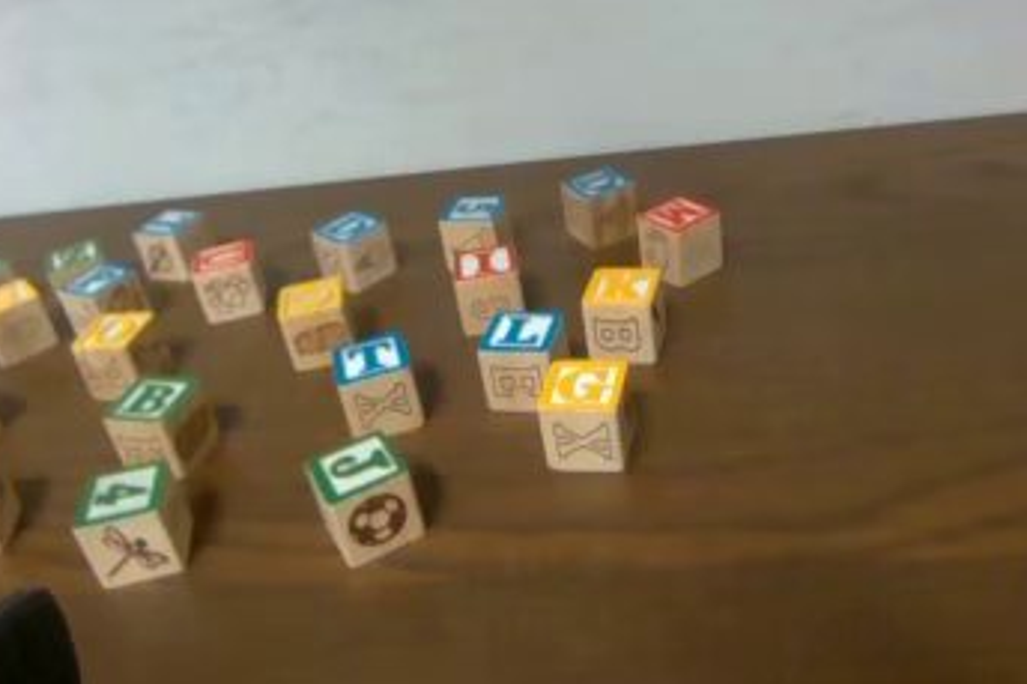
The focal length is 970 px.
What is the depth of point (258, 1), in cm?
58.3
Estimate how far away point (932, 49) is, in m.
0.57
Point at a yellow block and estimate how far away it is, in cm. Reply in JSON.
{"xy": [583, 389], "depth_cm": 35.3}
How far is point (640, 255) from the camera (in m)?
0.49
